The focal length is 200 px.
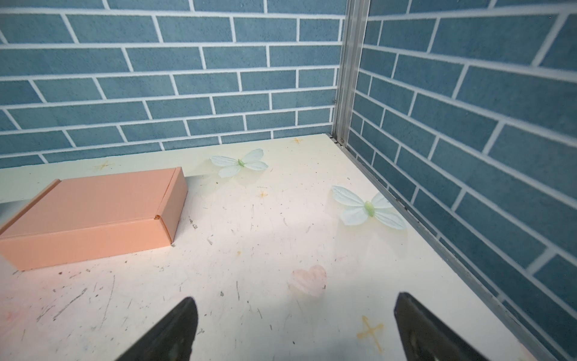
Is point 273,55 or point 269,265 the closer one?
point 269,265

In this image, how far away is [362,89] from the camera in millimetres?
449

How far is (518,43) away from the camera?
0.641ft

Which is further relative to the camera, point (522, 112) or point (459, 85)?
point (459, 85)

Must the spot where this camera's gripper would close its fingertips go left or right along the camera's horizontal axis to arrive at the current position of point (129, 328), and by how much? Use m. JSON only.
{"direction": "left", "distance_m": 0.142}

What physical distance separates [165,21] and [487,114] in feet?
1.615

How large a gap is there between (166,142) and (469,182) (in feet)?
1.820

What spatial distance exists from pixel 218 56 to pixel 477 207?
47.9 centimetres

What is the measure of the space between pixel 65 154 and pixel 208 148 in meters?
0.289

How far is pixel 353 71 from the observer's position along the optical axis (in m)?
0.452

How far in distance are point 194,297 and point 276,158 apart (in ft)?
0.887

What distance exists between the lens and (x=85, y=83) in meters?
0.366

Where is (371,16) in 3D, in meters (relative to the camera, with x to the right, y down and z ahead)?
(0.148, -0.305, 0.386)

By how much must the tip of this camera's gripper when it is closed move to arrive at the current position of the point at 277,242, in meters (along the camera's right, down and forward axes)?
(-0.018, 0.012, 0.156)

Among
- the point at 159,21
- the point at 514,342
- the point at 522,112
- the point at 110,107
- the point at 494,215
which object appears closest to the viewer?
the point at 514,342

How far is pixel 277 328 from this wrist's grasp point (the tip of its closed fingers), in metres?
0.107

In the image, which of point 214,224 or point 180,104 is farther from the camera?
point 180,104

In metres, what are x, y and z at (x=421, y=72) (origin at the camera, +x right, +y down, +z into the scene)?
(0.189, -0.161, 0.300)

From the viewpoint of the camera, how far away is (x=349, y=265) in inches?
8.99

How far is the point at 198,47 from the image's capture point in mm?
381

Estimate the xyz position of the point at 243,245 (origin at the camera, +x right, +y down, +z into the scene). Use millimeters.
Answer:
(-61, 65, 247)

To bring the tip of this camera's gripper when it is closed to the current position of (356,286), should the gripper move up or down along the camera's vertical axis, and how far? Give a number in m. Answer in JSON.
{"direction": "down", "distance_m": 0.044}

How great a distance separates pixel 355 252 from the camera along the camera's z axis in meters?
0.242

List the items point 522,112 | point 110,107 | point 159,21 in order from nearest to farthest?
point 522,112
point 159,21
point 110,107

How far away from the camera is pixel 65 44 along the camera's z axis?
334 mm

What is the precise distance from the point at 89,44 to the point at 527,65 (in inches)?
23.35

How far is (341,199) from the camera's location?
0.314m
